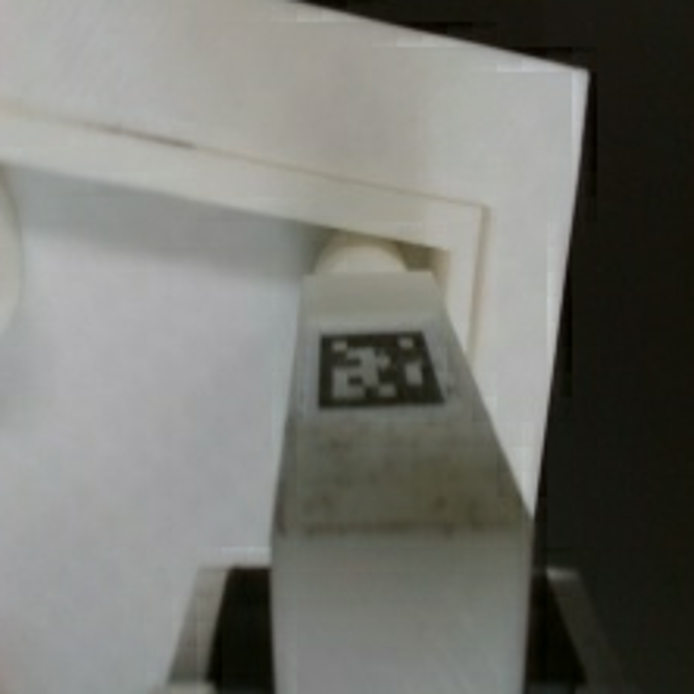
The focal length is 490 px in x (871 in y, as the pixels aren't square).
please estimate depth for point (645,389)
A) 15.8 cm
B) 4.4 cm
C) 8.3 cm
A)
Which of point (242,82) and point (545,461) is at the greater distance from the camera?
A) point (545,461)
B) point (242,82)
A)
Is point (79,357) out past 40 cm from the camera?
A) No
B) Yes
A)
